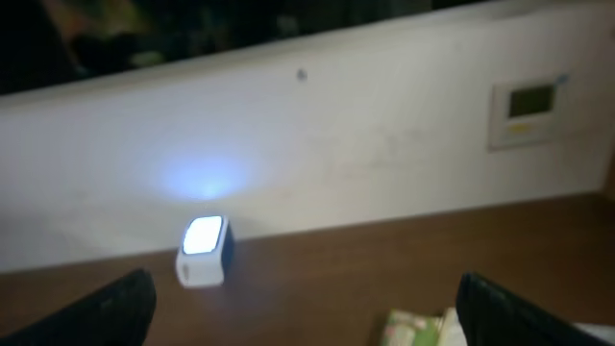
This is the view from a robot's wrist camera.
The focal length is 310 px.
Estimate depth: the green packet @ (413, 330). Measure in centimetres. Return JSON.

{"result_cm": 38.1}

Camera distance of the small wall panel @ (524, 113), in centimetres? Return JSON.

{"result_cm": 58.4}

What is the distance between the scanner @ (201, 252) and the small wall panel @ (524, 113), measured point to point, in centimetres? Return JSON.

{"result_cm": 66.3}

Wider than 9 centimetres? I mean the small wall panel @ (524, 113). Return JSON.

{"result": true}

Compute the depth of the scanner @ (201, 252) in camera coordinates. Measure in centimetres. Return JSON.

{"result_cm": 58.6}

